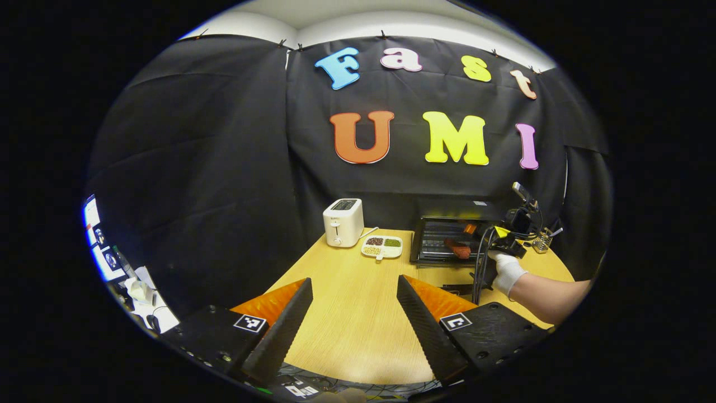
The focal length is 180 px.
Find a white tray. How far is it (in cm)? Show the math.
Location: (384, 251)
Endpoints: (361, 248), (402, 248)
Span in pixels = 402 - 361 = 41 px
Physical span ≈ 15.2 cm
Distance = focal length · physical span / span in pixels = 180 · 15.2 / 41 = 66.7 cm
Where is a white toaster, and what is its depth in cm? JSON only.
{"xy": [344, 225], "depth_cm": 64.0}
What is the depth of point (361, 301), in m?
0.401
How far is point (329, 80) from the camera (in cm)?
71.4
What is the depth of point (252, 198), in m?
0.694
